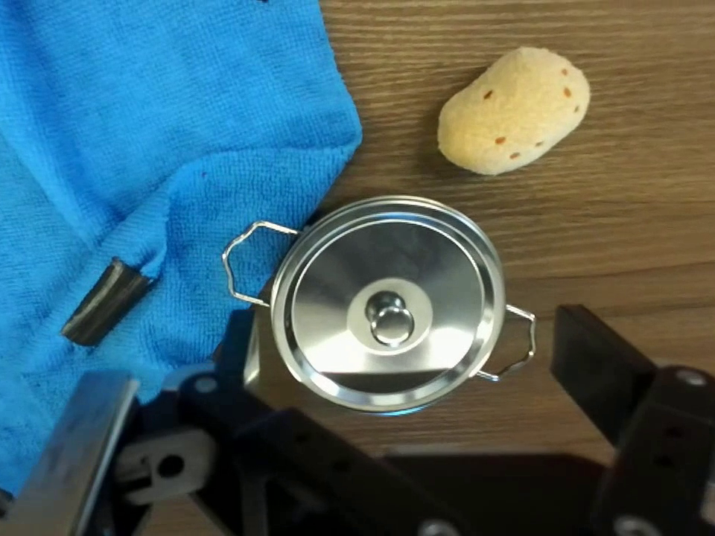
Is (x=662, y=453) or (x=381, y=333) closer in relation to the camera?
(x=662, y=453)

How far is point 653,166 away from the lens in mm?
257

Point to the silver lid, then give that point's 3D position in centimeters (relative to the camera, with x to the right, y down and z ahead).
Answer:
(390,246), at (1.3, -0.9, 22.8)

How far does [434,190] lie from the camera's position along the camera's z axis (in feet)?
0.820

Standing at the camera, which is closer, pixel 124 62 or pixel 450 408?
pixel 124 62

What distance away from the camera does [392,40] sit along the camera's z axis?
0.739 feet

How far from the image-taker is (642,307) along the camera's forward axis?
28.5 cm

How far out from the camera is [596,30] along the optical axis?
9.22 inches

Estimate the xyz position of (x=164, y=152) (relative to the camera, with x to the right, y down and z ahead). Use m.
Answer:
(-0.082, -0.049, 0.227)

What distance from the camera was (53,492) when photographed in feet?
0.274

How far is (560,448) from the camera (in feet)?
1.032

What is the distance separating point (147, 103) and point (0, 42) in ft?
0.178

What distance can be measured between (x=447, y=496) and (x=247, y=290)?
0.178m

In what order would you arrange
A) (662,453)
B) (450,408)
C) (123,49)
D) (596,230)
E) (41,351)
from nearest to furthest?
1. (662,453)
2. (123,49)
3. (41,351)
4. (596,230)
5. (450,408)

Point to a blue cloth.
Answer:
(122, 164)

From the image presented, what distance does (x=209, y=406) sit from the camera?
0.355ft

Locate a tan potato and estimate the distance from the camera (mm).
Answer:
[513,112], 207 mm

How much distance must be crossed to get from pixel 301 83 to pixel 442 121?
5.9 cm

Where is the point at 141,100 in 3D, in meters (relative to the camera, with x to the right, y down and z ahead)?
(-0.088, -0.069, 0.218)

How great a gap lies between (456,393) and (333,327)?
9.2 cm
